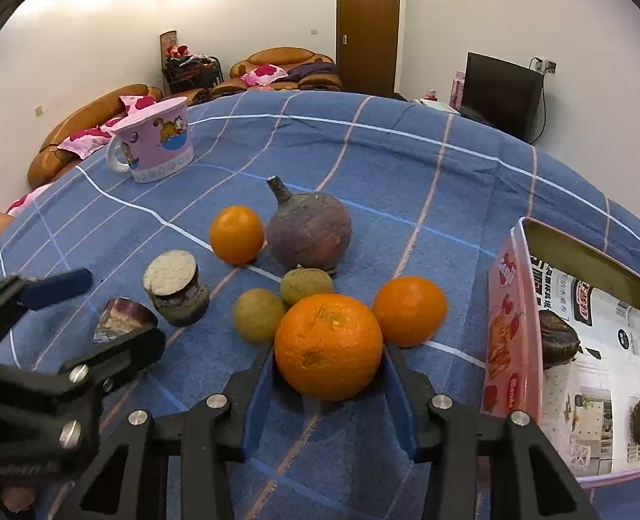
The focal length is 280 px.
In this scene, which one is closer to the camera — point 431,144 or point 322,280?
point 322,280

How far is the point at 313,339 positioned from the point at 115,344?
0.08 meters

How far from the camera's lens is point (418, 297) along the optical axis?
0.12 meters

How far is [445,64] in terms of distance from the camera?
1.99 metres

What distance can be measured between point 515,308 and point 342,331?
87mm

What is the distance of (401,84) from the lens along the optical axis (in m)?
3.40

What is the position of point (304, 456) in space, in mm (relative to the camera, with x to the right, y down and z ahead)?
(-7, 82, 94)

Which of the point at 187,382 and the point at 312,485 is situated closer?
the point at 312,485

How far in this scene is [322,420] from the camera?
0.11 metres

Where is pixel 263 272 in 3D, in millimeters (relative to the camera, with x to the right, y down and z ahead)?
(-36, 8, 169)

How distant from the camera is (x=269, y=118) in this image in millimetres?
292

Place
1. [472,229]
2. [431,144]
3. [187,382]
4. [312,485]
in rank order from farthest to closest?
1. [431,144]
2. [472,229]
3. [187,382]
4. [312,485]

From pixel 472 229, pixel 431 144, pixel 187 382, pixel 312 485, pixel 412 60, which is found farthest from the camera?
pixel 412 60

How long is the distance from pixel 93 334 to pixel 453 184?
0.30 m

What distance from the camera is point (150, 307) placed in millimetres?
150

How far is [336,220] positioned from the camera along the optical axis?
0.482 ft

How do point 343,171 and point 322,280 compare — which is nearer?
point 322,280

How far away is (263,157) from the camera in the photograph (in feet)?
0.90

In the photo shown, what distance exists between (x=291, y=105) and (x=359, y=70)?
412.4 cm

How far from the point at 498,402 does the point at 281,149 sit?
0.28m

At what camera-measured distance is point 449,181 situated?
0.21m

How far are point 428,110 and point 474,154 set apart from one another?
69mm

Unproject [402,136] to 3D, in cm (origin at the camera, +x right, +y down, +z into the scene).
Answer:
(7.6, -11.6, 23.0)
